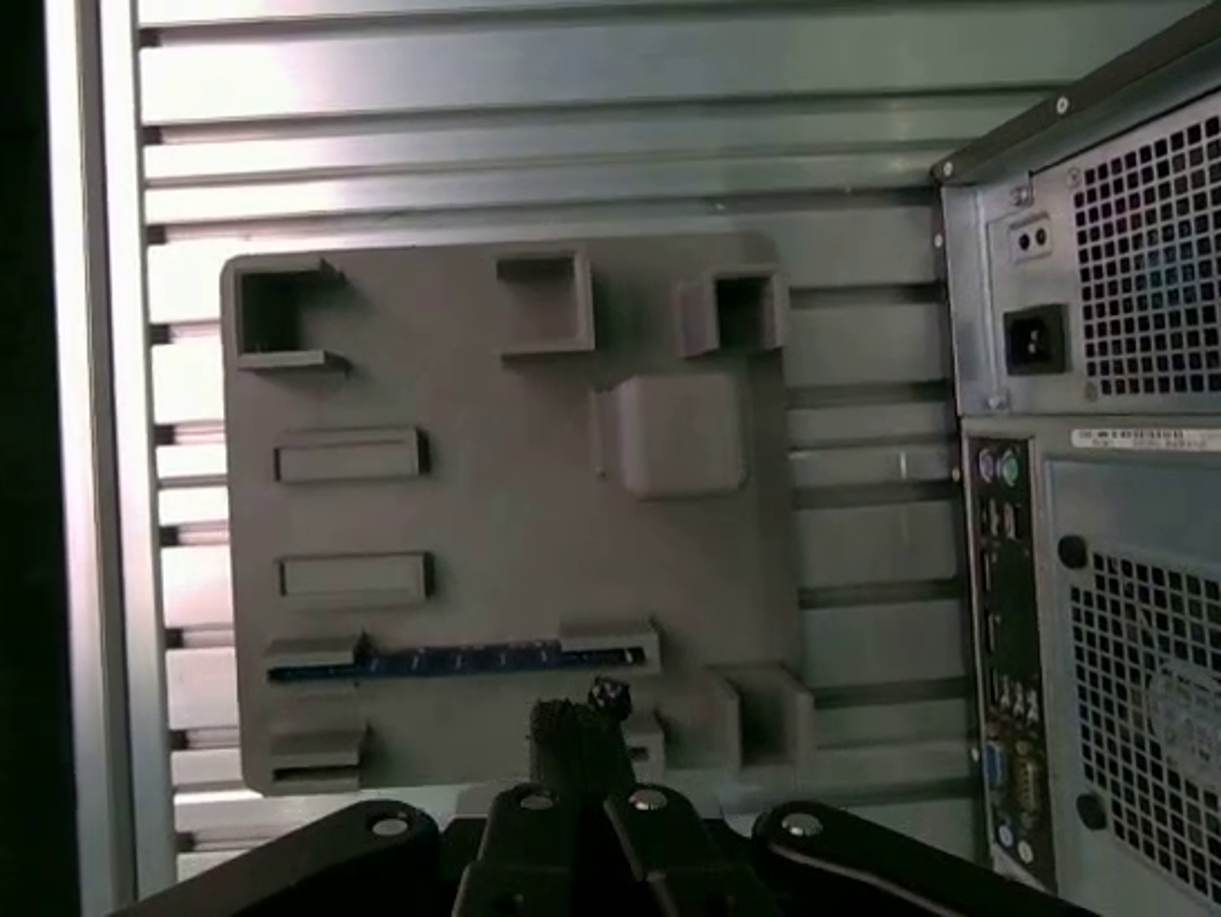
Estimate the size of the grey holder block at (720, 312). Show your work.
Actual size: about 4.3 cm
Endpoints: (675, 315), (787, 308)
Size in pixels = sqrt((787 - 675)^2 + (315 - 308)^2) = 112 px
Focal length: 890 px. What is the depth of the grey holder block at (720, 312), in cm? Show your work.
Depth = focal length * actual size / size in pixels = 890 * 4.3 / 112 = 34.2 cm
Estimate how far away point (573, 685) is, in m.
0.339
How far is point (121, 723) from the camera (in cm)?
34.8
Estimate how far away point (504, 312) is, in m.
0.344
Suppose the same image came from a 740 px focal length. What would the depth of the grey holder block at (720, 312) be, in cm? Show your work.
Depth = focal length * actual size / size in pixels = 740 * 4.3 / 112 = 28.4 cm
